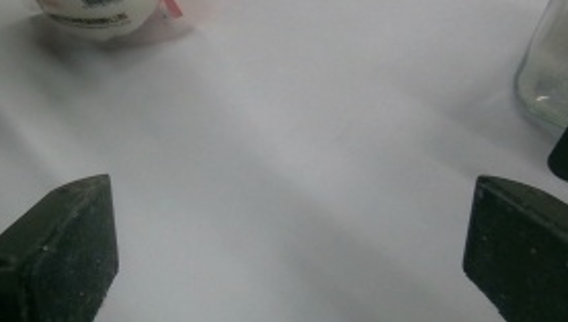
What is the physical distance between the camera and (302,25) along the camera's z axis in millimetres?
243

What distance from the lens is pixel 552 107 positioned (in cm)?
19.4

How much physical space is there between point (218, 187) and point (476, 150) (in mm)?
109

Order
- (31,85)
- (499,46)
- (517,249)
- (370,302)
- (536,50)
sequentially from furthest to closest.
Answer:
(31,85) > (499,46) > (536,50) > (370,302) > (517,249)

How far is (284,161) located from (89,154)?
9.7 cm

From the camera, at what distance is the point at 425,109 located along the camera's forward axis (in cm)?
20.3

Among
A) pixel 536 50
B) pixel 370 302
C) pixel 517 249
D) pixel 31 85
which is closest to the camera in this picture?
pixel 517 249

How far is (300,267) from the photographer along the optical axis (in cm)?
17.0

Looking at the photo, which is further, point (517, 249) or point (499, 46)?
point (499, 46)

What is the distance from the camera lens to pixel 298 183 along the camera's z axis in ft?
0.625

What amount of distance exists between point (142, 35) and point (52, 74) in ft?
0.184

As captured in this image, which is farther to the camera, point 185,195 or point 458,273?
point 185,195

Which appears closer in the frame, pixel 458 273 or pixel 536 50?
pixel 458 273

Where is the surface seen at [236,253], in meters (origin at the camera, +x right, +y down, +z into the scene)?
(-0.019, 0.037, 0.176)

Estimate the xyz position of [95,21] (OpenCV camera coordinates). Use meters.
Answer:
(-0.097, -0.072, 0.226)

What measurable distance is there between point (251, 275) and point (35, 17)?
0.751 ft

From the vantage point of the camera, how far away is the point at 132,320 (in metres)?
0.166

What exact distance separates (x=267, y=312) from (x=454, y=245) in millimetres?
73

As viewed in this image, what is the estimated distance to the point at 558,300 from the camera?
7.4cm

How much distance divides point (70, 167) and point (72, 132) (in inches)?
0.86

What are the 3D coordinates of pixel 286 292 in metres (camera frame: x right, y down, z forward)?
(0.001, 0.049, 0.166)

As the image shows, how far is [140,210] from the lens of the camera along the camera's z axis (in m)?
0.193

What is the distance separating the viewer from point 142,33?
0.842 feet
